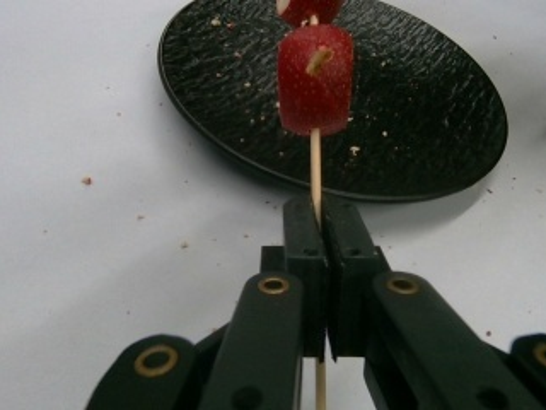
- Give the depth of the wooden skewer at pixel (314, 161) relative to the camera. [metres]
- About 0.103 m from the camera.
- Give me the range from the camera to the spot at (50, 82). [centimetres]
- Depth: 20.6 cm.
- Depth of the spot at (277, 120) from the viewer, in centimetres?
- The depth is 20.0 cm.
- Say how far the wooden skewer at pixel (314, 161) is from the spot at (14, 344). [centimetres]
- roughly 11.8 cm
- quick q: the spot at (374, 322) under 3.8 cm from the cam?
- nope
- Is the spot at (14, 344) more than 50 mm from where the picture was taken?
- yep
